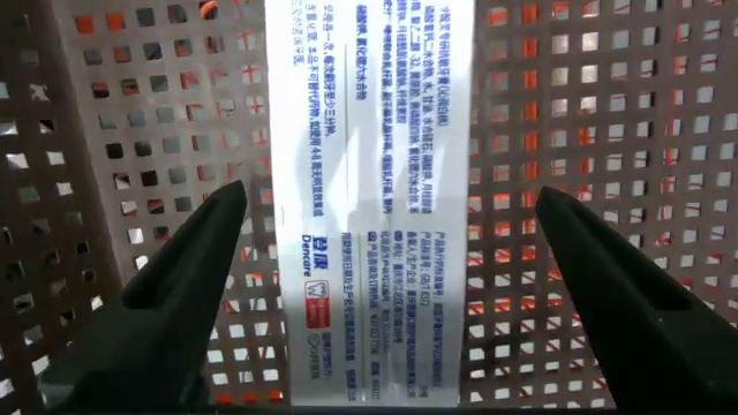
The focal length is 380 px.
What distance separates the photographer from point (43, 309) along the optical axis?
12.9cm

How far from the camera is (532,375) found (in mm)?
165

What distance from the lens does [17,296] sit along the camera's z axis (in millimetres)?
122

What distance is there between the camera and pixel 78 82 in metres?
0.139

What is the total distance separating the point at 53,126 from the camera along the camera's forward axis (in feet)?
0.442
